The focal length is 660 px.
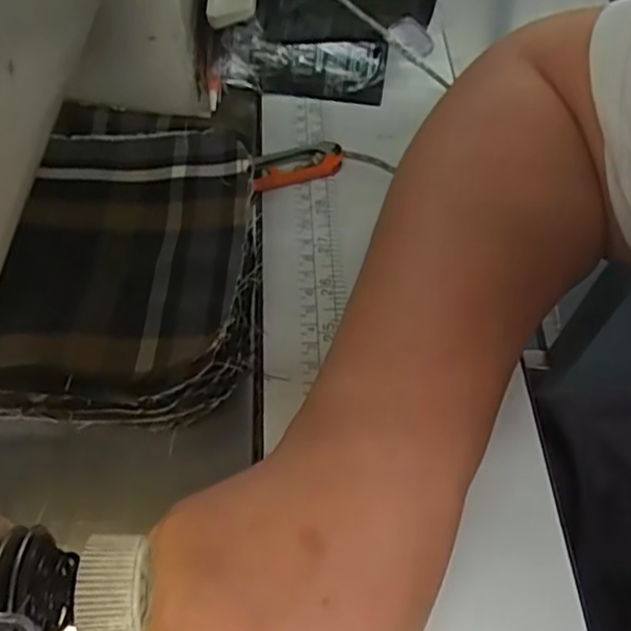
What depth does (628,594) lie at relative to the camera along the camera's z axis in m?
0.370

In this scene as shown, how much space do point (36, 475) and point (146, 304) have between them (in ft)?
0.277

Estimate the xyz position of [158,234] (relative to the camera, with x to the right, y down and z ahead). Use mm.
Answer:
(-64, -33, 270)

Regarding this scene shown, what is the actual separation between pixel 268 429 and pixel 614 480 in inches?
10.03

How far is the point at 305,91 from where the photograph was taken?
1.239 feet

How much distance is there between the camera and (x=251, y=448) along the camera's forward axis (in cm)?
27.6

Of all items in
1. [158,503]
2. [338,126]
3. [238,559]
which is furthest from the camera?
[338,126]

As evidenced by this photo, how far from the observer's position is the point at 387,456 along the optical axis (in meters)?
0.206

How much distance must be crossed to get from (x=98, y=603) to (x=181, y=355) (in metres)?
0.117

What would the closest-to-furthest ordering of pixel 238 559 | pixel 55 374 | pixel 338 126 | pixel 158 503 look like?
1. pixel 238 559
2. pixel 55 374
3. pixel 158 503
4. pixel 338 126

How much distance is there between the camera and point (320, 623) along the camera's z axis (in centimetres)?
18.1

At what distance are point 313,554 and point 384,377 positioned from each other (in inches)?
2.34

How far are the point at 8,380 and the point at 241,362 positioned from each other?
89 mm

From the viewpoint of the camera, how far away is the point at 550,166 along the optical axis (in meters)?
0.259

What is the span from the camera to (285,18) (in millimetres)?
343

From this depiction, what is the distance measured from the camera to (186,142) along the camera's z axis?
28.3 centimetres

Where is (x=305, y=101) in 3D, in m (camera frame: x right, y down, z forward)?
(-0.006, -0.120, 0.373)

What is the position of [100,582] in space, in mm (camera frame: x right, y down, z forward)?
(-40, 49, 122)

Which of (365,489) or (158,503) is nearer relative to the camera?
(365,489)

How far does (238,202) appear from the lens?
0.270 meters

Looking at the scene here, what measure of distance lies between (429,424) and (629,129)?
0.484 feet

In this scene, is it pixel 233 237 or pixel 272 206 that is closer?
pixel 233 237

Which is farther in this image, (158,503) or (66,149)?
(66,149)
